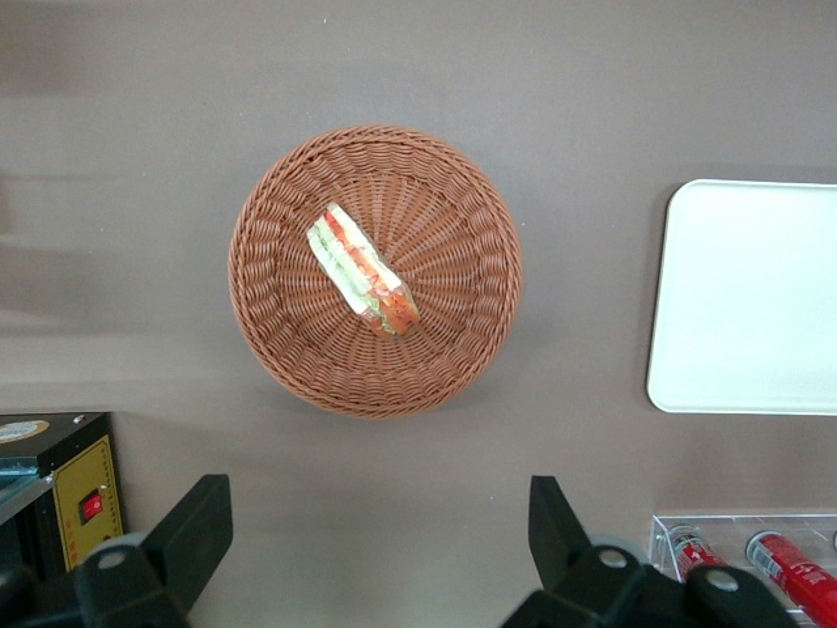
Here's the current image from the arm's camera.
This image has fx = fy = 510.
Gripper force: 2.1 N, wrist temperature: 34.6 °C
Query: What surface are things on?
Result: They are on a smooth, plain grey surface.
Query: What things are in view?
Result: There is a wicker basket, a wrapped sandwich, a white tray, red cans in a clear holder, a black and yellow device with a red switch, and black gripper jaws.
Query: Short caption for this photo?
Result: Wrapped sandwich in a wicker basket
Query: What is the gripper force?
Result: The gripper force is 2.1 N.
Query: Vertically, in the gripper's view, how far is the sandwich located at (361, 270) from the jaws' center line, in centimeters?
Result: Up by 4.9 cm
